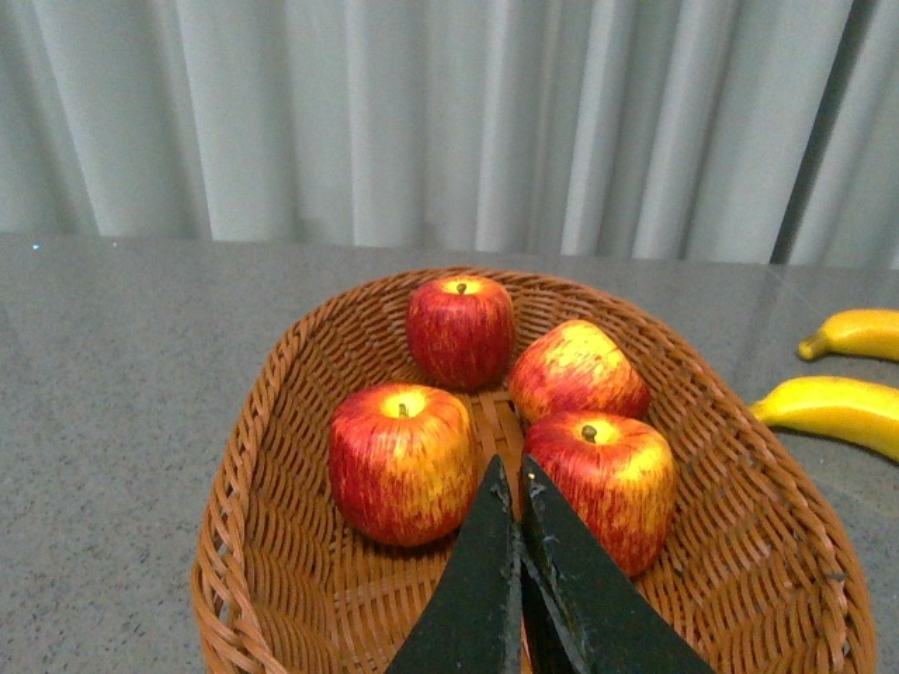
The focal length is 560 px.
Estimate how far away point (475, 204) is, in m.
0.650
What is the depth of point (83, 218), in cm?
69.1
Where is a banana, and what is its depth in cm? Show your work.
Pixel: (857, 330)
Opposite edges: (848, 311), (848, 354)
Size in the image = 354 - 311 = 43 px
True size: about 3.7 cm
Distance = focal length * true size / size in the image = 560 * 3.7 / 43 = 48.2 cm
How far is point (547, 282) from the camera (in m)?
0.398
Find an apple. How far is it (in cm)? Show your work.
Pixel: (460, 316)
Opposite edges: (460, 275), (460, 388)
Size in the image = 388 - 275 = 113 px
True size: about 7.3 cm
Distance = focal length * true size / size in the image = 560 * 7.3 / 113 = 36.2 cm
